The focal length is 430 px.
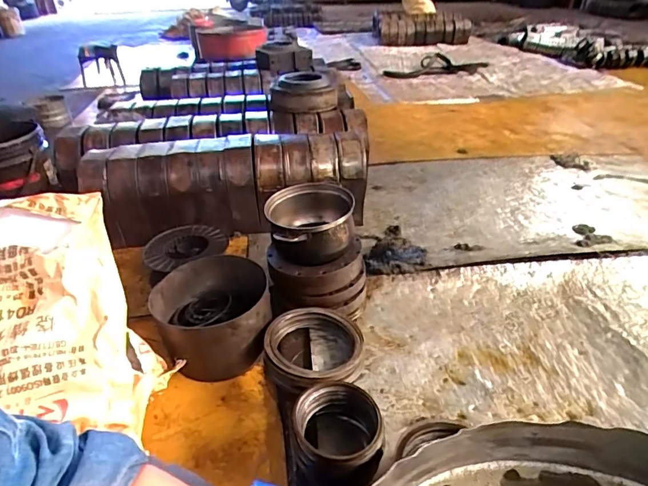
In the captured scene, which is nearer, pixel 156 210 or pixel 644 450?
pixel 644 450

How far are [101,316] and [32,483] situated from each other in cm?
58.7

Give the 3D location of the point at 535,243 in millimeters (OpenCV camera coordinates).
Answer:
(705, 3, 1448)

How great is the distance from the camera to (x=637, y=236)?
153.3 centimetres

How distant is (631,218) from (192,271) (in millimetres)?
1603

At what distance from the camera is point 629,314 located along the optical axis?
113.8cm

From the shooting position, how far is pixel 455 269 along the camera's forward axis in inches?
48.75

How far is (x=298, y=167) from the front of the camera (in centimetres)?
142.0

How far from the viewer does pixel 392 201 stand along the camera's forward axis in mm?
1658

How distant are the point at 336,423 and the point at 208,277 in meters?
0.486

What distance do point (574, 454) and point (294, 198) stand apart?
2.640ft

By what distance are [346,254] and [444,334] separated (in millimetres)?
316

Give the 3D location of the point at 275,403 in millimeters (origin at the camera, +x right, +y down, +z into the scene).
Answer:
(-101, 334, 903)

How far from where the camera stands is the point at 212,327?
0.876 meters

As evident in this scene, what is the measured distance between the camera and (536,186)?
6.105 ft

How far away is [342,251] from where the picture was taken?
1.034m

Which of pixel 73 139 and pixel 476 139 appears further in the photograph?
pixel 476 139

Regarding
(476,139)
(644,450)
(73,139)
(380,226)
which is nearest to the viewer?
(644,450)

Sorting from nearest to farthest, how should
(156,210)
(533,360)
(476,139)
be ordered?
(533,360) → (156,210) → (476,139)

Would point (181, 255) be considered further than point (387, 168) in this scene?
No

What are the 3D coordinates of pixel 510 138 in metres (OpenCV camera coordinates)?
(1.096, -0.616, 2.547)

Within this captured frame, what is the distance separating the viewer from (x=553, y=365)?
3.289 feet

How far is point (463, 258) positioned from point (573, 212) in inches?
26.13
